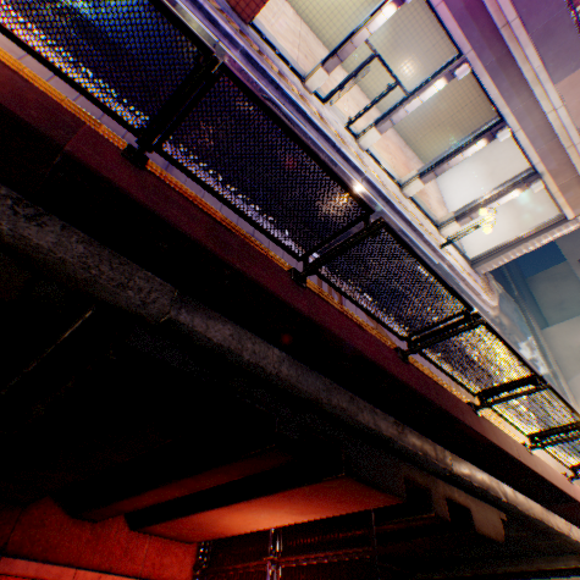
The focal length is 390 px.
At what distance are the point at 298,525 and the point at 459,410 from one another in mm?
4462

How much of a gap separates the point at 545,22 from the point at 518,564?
16517 mm

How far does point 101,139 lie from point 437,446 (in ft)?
23.5

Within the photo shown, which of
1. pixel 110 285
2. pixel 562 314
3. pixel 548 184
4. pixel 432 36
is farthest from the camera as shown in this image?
pixel 562 314

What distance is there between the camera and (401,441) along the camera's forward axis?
6452 mm

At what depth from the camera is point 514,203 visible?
60.4 feet

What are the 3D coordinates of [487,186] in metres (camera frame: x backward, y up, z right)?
(-20.16, 5.48, 10.33)

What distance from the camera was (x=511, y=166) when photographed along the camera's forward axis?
19.7 m

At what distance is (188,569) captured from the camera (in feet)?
31.0

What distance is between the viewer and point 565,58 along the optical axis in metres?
11.4

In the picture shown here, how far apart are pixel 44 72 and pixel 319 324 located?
468 cm

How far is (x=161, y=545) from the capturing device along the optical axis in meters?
9.24

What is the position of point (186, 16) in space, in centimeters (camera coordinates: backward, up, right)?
(-902, 665, -252)

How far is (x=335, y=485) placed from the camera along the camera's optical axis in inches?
239

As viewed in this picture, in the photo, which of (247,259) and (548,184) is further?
(548,184)

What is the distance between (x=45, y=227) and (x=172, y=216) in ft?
3.79

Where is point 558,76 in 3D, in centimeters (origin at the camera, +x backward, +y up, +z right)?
(-1183, 671, 840)

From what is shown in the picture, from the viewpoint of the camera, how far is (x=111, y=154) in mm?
3547

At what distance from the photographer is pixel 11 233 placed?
342 cm

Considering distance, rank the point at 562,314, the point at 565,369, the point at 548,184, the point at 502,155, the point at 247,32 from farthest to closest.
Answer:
the point at 562,314, the point at 565,369, the point at 502,155, the point at 548,184, the point at 247,32

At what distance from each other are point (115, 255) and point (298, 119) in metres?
9.02

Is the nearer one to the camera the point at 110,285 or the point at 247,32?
the point at 110,285

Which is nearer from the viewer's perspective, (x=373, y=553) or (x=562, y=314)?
(x=373, y=553)
